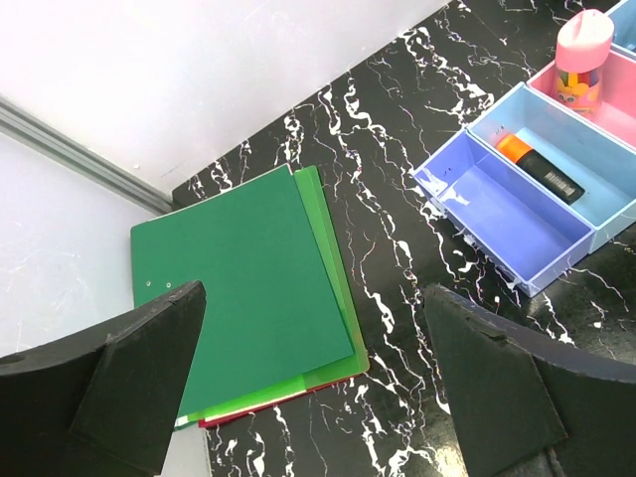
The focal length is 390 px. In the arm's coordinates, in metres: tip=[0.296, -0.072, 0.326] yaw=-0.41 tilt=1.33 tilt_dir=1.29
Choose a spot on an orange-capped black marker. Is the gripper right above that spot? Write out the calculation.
Orange-capped black marker: pixel (542, 169)
Going straight down, the gripper lands at: (452, 376)
Offset right in the image ≈ 0.126 m
Offset up in the image ≈ 0.209 m
Image right, in the arm's axes = (cos(yaw), sin(yaw)) = (cos(-0.41), sin(-0.41)) = (0.917, -0.399)
Image up, in the arm's axes = (-sin(yaw), cos(yaw)) = (0.399, 0.917)
Move = offset right × image right + offset up × image up = 0.126 × (0.917, -0.399) + 0.209 × (0.399, 0.917) = (0.199, 0.141) m
Target = tip + move = (0.296, -0.072) + (0.199, 0.141) = (0.495, 0.069) m
Length of the move = √(0.199² + 0.141²) = 0.244 m
Lined up (within 0.02 m)? 0.244 ≥ 0.02, so no
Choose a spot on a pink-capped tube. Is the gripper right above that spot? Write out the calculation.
Pink-capped tube: pixel (581, 50)
Going straight down, the gripper lands at: (452, 376)
Offset right in the image ≈ 0.166 m
Offset up in the image ≈ 0.256 m
Image right, in the arm's axes = (cos(yaw), sin(yaw)) = (cos(-0.41), sin(-0.41)) = (0.917, -0.399)
Image up, in the arm's axes = (-sin(yaw), cos(yaw)) = (0.399, 0.917)
Move = offset right × image right + offset up × image up = 0.166 × (0.917, -0.399) + 0.256 × (0.399, 0.917) = (0.254, 0.169) m
Target = tip + move = (0.296, -0.072) + (0.254, 0.169) = (0.550, 0.097) m
Length of the move = √(0.254² + 0.169²) = 0.305 m
Lined up (within 0.02 m)? 0.305 ≥ 0.02, so no
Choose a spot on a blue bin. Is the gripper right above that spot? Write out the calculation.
Blue bin: pixel (502, 214)
Going straight down, the gripper lands at: (452, 376)
Offset right in the image ≈ 0.078 m
Offset up in the image ≈ 0.171 m
Image right, in the arm's axes = (cos(yaw), sin(yaw)) = (cos(-0.41), sin(-0.41)) = (0.917, -0.399)
Image up, in the arm's axes = (-sin(yaw), cos(yaw)) = (0.399, 0.917)
Move = offset right × image right + offset up × image up = 0.078 × (0.917, -0.399) + 0.171 × (0.399, 0.917) = (0.140, 0.126) m
Target = tip + move = (0.296, -0.072) + (0.140, 0.126) = (0.436, 0.054) m
Length of the move = √(0.140² + 0.126²) = 0.188 m
Lined up (within 0.02 m)? 0.188 ≥ 0.02, so no
